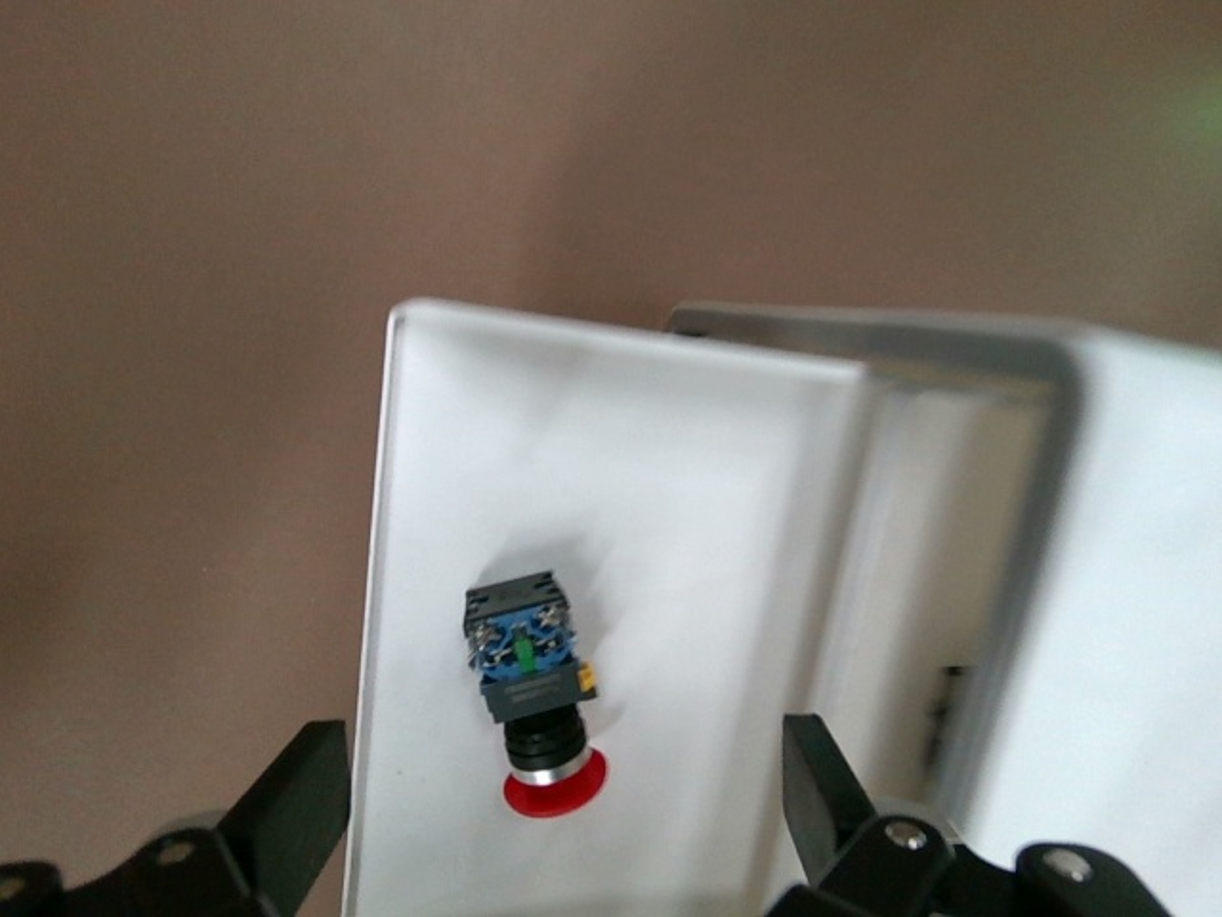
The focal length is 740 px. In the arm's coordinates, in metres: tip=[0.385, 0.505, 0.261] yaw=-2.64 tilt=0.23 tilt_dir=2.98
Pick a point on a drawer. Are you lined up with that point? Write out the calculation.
Drawer: at (457, 572)
Spot straight below the gripper: (528, 560)
Error right in the image ≈ -0.025 m
Error up in the image ≈ -0.001 m
Image right, in the arm's axes = (cos(yaw), sin(yaw)) = (cos(-2.64), sin(-2.64)) = (-0.877, -0.481)
Image up, in the arm's axes = (-sin(yaw), cos(yaw)) = (0.481, -0.877)
Move = error right · image right + error up · image up = -0.025 · (-0.877, -0.481) + (-0.001) · (0.481, -0.877) = (0.021, 0.013) m
Target = tip + move = (0.385, 0.505) + (0.021, 0.013) = (0.406, 0.518) m
Distance to move = √(0.021² + 0.013²) = 0.025 m
Lined up (within 0.02 m)? 0.025 ≥ 0.02, so no
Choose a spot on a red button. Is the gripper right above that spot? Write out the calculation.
Red button: at (539, 709)
Spot straight below the gripper: (528, 560)
Error right in the image ≈ -0.001 m
Error up in the image ≈ -0.039 m
Image right, in the arm's axes = (cos(yaw), sin(yaw)) = (cos(-2.64), sin(-2.64)) = (-0.877, -0.481)
Image up, in the arm's axes = (-sin(yaw), cos(yaw)) = (0.481, -0.877)
Move = error right · image right + error up · image up = -0.001 · (-0.877, -0.481) + (-0.039) · (0.481, -0.877) = (-0.018, 0.035) m
Target = tip + move = (0.385, 0.505) + (-0.018, 0.035) = (0.367, 0.540) m
Distance to move = √((-0.018)² + 0.035²) = 0.039 m
Lined up (within 0.02 m)? 0.039 ≥ 0.02, so no
